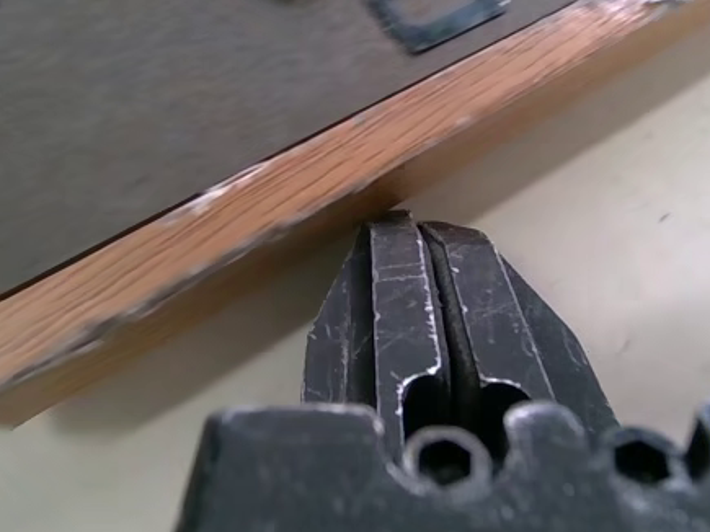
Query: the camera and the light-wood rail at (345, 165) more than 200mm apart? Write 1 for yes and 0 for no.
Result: 0
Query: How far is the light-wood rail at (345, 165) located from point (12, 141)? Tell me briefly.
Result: Point (12, 141) lies at a distance from the light-wood rail at (345, 165) of about 4.6cm.
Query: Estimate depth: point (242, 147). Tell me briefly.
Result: The distance between the lens and point (242, 147) is 8.9cm.
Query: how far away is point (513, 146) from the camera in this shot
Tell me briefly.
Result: Along the camera's viewing axis, point (513, 146) is 11.9cm out.
